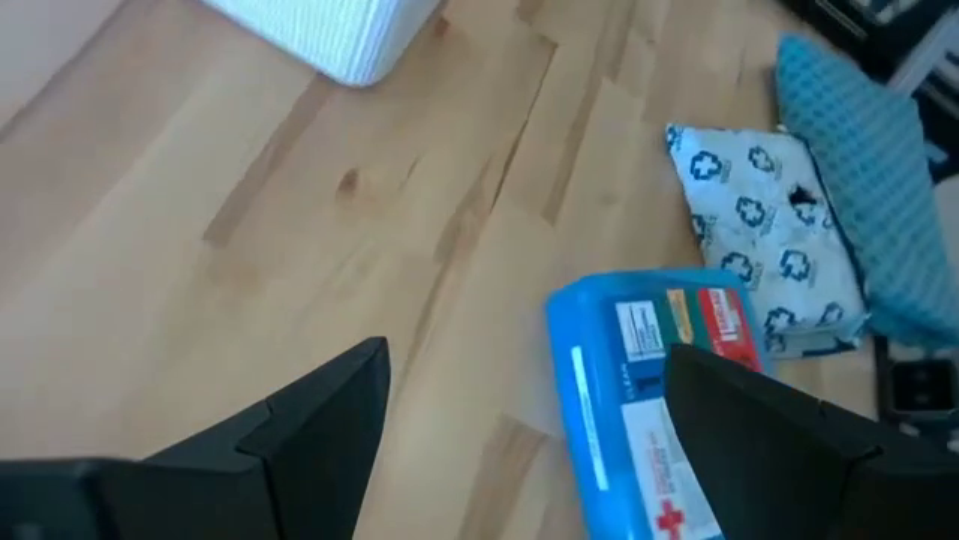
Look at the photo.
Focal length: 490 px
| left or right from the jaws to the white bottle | Left. |
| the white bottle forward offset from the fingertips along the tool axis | 18.3 cm. |
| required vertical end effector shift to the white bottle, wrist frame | Up: 8.6 cm. |
